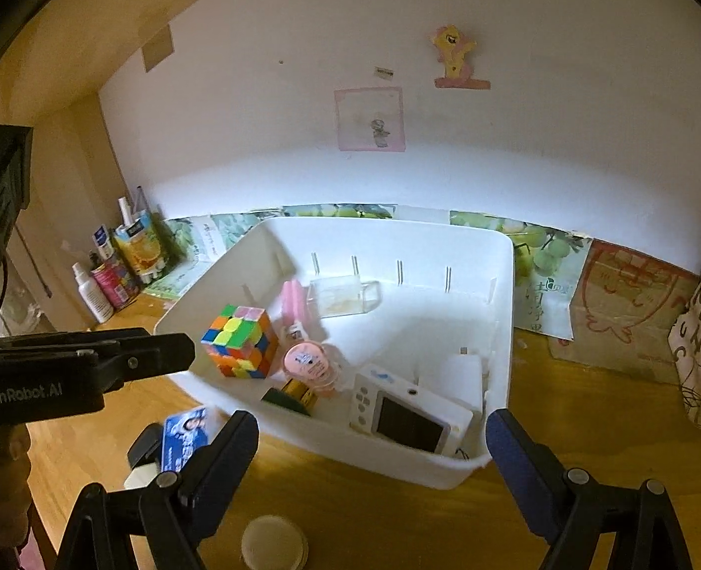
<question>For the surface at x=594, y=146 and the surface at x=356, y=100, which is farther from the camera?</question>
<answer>the surface at x=356, y=100</answer>
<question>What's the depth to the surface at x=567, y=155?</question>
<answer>21.0 centimeters</answer>
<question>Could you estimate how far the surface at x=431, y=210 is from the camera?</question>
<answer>31.2 centimeters</answer>
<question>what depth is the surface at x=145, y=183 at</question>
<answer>47.8 centimeters</answer>
